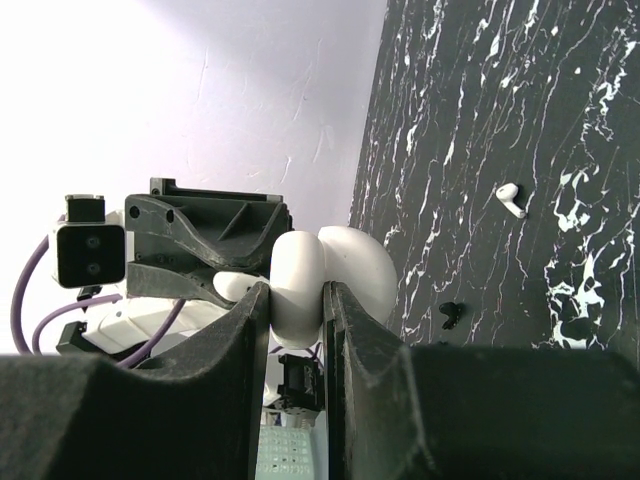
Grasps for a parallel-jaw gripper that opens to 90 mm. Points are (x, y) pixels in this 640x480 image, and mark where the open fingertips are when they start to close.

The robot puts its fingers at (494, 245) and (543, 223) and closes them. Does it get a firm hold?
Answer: No

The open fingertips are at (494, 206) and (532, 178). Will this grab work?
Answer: Yes

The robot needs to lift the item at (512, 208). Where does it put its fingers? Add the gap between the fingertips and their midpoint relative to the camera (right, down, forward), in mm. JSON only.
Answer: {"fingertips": [[491, 206], [538, 178]], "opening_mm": 57, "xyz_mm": [154, -40, 314]}

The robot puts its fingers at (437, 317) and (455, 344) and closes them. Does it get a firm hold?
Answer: No

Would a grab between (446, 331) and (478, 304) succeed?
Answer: No

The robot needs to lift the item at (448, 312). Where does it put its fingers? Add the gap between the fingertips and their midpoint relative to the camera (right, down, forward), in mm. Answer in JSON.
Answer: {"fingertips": [[441, 299], [463, 327]], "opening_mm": 50, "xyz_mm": [128, 67, 383]}

